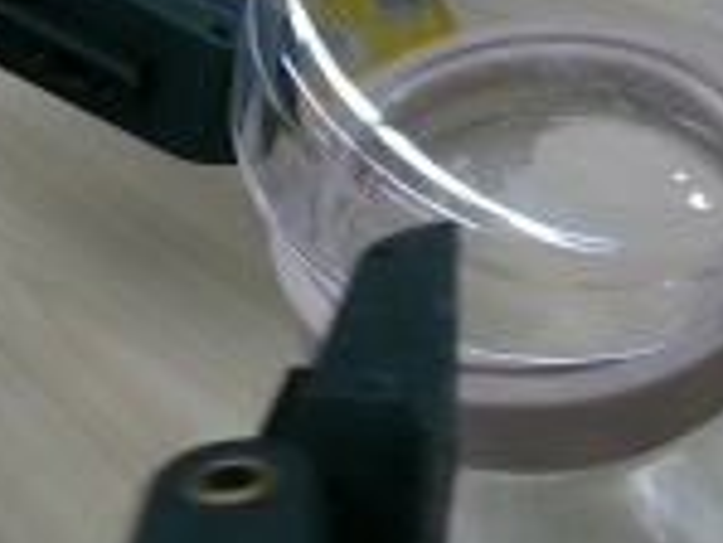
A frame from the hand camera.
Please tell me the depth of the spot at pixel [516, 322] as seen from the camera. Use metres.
around 0.120 m
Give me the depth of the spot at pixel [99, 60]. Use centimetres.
around 17.5 cm
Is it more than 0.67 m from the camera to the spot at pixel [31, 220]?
nope
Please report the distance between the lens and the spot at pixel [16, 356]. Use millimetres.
around 276 mm
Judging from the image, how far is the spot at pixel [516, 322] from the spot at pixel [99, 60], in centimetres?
around 9.0 cm
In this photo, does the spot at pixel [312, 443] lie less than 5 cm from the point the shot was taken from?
nope
